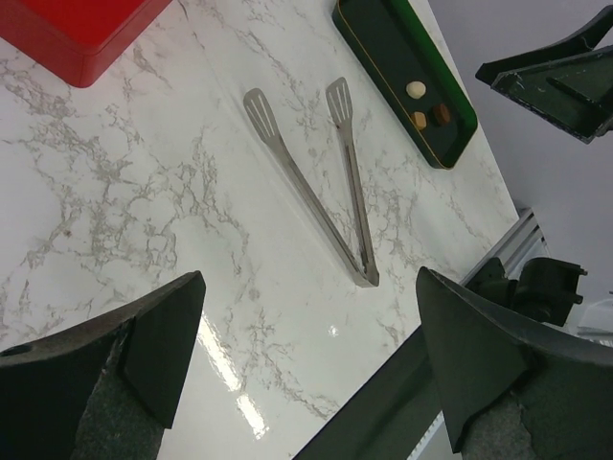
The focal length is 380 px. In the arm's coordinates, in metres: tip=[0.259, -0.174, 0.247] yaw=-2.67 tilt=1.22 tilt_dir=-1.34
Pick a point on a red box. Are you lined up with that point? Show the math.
Red box: at (75, 37)
Going straight down, the gripper lands at: (167, 311)
Gap right in the image: about -0.103 m
Gap up in the image: about 0.193 m
Image right, in the arm's axes = (cos(yaw), sin(yaw)) = (cos(-2.67), sin(-2.67)) = (-0.891, -0.454)
Image up, in the arm's axes = (-sin(yaw), cos(yaw)) = (0.454, -0.891)
Move = gap right * image right + gap up * image up = -0.103 * (-0.891, -0.454) + 0.193 * (0.454, -0.891) = (0.179, -0.125) m
Target = tip + move = (0.259, -0.174) + (0.179, -0.125) = (0.438, -0.299) m
Length of the move = sqrt(0.179^2 + (-0.125)^2) = 0.218 m
Lined up (within 0.02 m)? 0.218 >= 0.02, so no
